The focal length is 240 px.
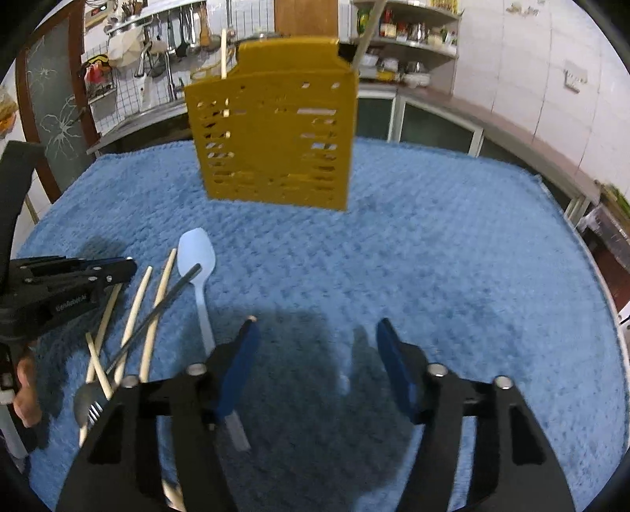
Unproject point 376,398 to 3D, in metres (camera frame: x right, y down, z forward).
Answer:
(0.035, 0.079, 0.118)

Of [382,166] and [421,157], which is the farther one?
[421,157]

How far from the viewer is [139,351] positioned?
12.9cm

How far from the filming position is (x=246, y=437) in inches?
4.00

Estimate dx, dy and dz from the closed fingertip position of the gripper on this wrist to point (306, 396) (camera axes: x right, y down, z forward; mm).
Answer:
(-6, 40, -9)

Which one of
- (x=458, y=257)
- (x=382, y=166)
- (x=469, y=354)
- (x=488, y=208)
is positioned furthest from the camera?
(x=382, y=166)

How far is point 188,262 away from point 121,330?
82 millimetres

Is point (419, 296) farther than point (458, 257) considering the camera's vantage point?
No

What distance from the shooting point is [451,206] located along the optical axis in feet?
0.80

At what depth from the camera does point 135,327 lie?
141 millimetres

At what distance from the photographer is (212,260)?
18.0cm

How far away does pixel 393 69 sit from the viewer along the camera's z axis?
4.115 ft

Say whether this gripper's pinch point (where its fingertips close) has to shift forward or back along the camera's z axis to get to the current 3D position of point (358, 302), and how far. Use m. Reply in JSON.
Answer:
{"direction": "forward", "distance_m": 0.033}

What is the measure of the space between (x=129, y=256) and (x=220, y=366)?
19.2cm

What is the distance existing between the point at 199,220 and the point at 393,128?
1326 millimetres

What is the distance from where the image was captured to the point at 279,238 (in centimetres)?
20.4

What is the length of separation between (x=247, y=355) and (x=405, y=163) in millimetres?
317

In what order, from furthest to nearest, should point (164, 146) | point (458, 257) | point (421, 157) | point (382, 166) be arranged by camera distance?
point (164, 146)
point (421, 157)
point (382, 166)
point (458, 257)

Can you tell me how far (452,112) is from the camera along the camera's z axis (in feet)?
2.62

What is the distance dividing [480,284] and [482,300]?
0.66 inches

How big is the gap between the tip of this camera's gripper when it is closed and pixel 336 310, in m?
0.03

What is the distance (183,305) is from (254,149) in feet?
0.47

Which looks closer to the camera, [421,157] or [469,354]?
[469,354]

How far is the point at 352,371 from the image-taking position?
13.0cm

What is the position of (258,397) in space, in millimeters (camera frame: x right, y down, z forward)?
(-32, 78, 118)

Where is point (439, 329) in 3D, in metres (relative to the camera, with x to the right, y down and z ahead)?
(0.085, 0.048, 0.146)

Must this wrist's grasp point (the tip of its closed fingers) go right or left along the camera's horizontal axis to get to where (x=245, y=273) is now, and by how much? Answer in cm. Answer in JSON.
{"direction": "left", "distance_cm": 5.4}
